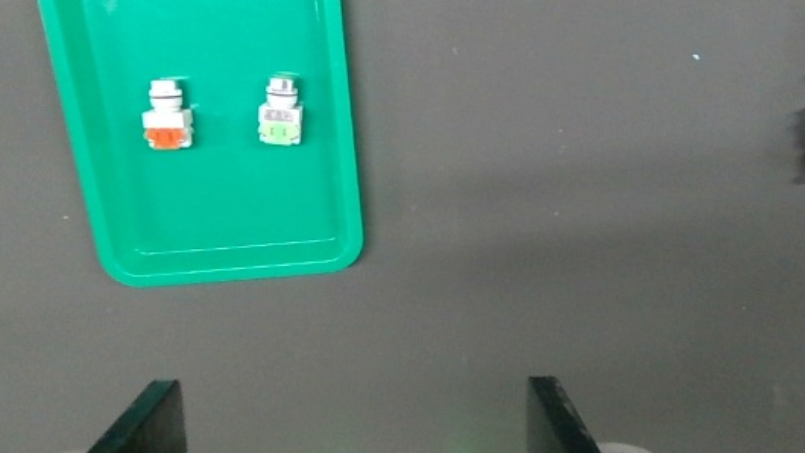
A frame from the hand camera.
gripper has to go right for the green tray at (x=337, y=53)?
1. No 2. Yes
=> 1. No
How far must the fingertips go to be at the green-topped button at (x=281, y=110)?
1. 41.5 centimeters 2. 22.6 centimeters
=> 1. 41.5 centimeters
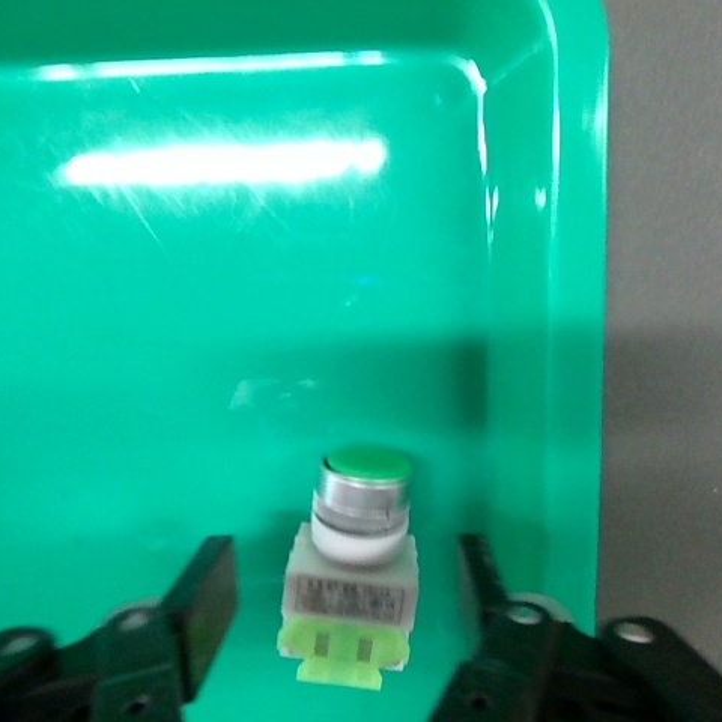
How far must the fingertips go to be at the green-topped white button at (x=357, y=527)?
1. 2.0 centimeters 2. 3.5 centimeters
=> 1. 2.0 centimeters
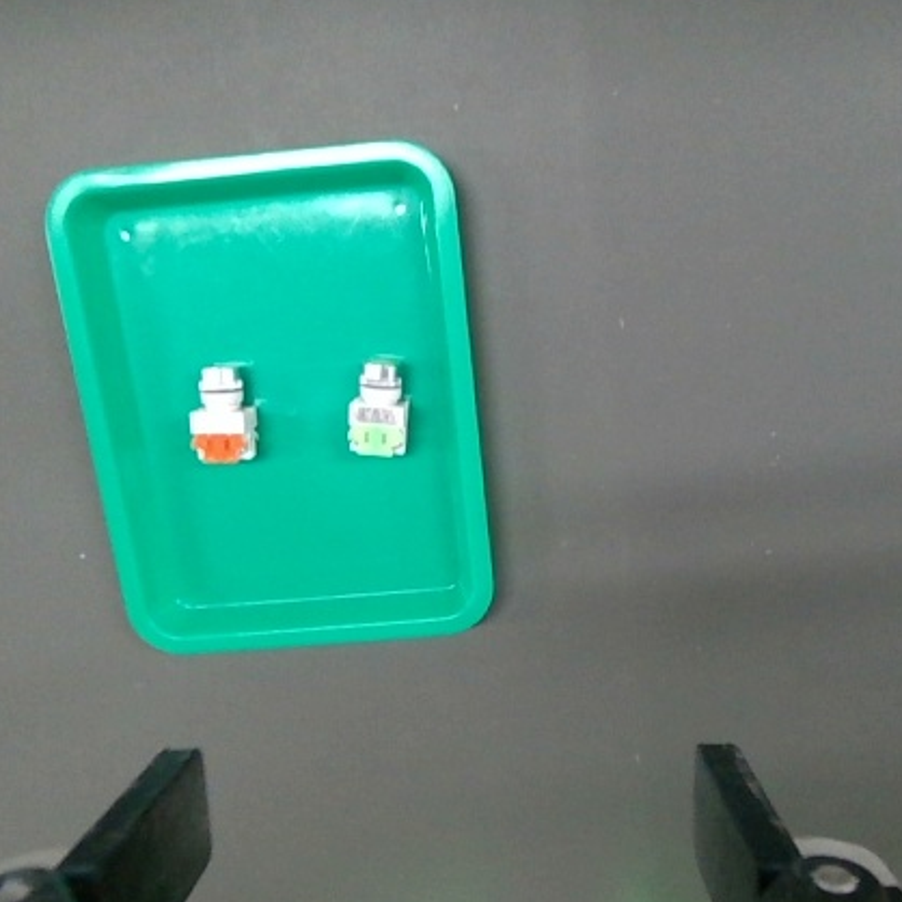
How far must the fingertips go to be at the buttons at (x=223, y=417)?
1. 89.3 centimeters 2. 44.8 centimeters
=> 2. 44.8 centimeters
